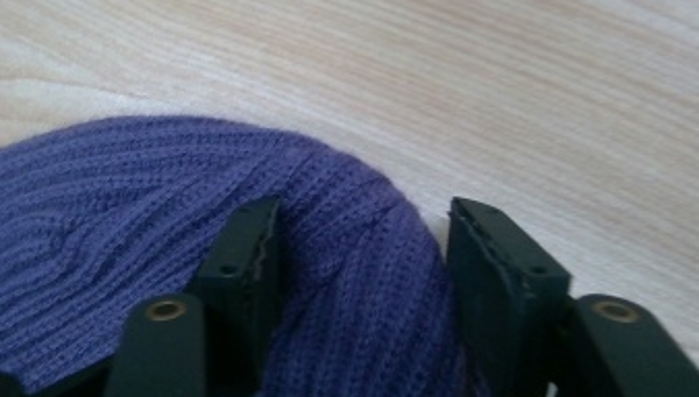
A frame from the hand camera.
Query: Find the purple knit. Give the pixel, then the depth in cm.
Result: (x=94, y=226), 10.1 cm
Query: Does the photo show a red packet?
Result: no
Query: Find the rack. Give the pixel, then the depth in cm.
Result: I'd need a view that shows the rack, and this one doesn't.
